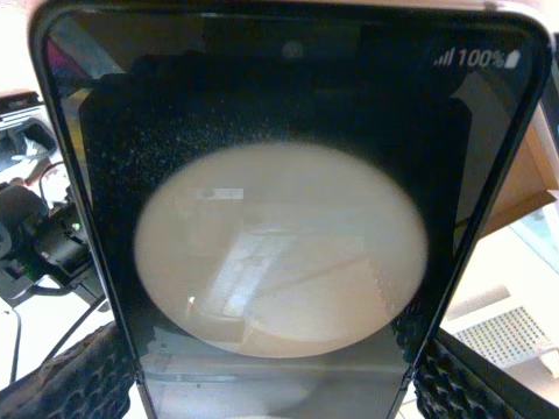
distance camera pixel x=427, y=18 about 49 millimeters
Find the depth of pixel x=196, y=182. about 63 millimeters
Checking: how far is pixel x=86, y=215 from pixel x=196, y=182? about 21 millimeters
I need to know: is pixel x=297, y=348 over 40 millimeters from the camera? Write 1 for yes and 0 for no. 1
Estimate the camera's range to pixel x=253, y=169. about 61 millimeters
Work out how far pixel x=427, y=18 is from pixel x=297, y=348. about 70 millimeters
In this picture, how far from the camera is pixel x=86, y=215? about 67 millimeters
